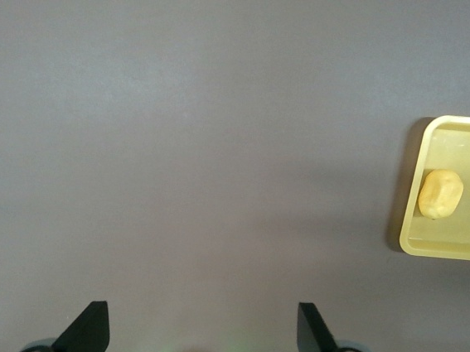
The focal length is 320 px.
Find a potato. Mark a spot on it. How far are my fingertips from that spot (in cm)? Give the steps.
Where the fingertips would meet: at (203, 323), depth ≈ 16.4 cm
Potato: at (441, 192), depth ≈ 57.3 cm
Ahead = object depth − fingertip depth = 57.3 − 16.4 = 40.9 cm
Right of the fingertips ≈ 40.2 cm
Down from the fingertips ≈ -8.0 cm
Distance = √(ahead² + right² + down²) = √(40.9² + 40.2² + (-8.0)²) = 57.9 cm
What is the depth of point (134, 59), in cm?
57.7
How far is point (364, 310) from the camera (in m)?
0.675
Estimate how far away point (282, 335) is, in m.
0.700
